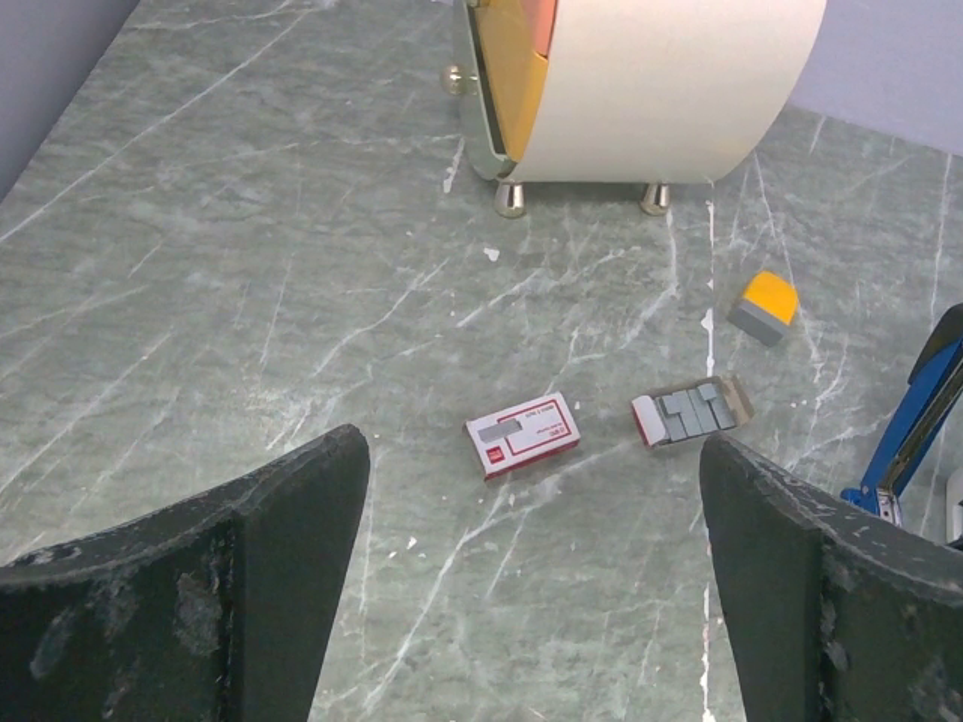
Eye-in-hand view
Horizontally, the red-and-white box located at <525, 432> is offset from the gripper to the left.
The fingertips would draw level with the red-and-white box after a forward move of fifteen centimetres.
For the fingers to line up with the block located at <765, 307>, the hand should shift seventeen centimetres right.
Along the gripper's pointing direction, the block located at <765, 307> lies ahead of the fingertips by twenty-eight centimetres.
